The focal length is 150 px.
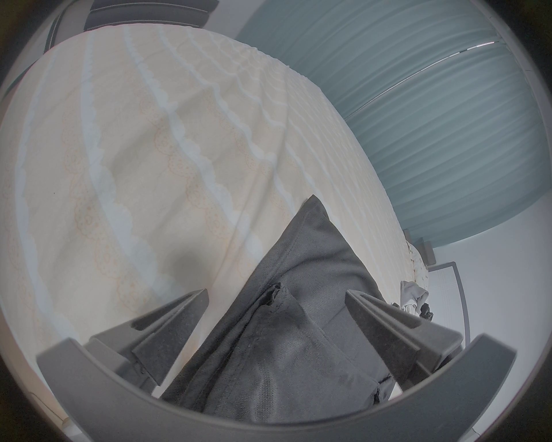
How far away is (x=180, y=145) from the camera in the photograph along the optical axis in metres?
0.111

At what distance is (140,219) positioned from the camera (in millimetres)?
78

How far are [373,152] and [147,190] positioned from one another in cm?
161.3

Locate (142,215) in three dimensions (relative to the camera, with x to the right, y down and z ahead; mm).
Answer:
(-89, -4, 79)

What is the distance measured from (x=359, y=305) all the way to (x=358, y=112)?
157.2 cm

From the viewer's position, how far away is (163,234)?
8.6cm

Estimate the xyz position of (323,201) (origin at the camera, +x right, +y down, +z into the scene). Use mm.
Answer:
(80, -33, 240)

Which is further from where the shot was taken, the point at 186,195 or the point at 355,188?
the point at 355,188

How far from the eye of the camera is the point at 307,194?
0.214 metres

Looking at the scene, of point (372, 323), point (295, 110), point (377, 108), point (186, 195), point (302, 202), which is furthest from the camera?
point (377, 108)

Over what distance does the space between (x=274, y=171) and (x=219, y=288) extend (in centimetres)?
13.9

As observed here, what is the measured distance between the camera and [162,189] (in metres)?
0.093

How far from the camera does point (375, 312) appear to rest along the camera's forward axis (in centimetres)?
6.4

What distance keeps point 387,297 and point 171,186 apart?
0.536 meters

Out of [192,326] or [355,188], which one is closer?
[192,326]

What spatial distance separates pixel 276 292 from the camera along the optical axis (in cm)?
11.8

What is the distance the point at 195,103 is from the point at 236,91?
0.326ft

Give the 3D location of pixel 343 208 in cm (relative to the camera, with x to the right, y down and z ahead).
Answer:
(14.1, -2.6, 28.9)

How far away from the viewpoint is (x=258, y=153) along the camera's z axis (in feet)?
0.565

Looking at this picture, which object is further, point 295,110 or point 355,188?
point 355,188

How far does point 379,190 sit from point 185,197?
3.205 ft

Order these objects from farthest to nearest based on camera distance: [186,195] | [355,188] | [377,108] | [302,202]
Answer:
[377,108] → [355,188] → [302,202] → [186,195]

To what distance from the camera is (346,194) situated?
32.8 cm
